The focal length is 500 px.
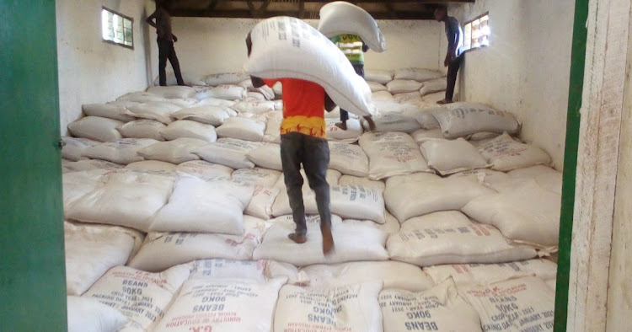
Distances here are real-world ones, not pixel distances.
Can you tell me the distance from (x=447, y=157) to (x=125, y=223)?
1996 millimetres

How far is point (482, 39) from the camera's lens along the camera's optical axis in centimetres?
521

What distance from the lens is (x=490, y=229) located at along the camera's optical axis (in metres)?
2.30

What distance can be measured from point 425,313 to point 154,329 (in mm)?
871

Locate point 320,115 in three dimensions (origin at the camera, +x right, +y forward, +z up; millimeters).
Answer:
(21, 2211, 223)

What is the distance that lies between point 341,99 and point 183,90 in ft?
13.0

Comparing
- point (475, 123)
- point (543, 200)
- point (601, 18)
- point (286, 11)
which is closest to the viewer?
point (601, 18)

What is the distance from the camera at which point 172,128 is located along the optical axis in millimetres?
3883

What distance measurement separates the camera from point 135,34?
6.07 m

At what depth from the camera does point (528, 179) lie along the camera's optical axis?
2760 mm

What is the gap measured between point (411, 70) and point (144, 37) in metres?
3.54

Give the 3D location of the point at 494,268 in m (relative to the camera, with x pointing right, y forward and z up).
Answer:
(0.75, 2.08, -0.43)

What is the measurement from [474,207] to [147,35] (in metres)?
5.39

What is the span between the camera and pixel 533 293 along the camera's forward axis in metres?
1.76

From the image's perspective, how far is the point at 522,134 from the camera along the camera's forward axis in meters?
3.84

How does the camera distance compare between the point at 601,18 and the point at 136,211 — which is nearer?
the point at 601,18

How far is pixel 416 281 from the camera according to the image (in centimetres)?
196

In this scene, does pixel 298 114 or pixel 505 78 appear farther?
pixel 505 78

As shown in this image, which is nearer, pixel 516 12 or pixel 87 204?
pixel 87 204

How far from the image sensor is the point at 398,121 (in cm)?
407

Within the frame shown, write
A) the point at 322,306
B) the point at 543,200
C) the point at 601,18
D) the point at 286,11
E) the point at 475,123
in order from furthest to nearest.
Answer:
1. the point at 286,11
2. the point at 475,123
3. the point at 543,200
4. the point at 322,306
5. the point at 601,18

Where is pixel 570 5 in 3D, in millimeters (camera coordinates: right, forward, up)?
(1632, 3193, 1031)

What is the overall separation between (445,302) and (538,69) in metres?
2.46
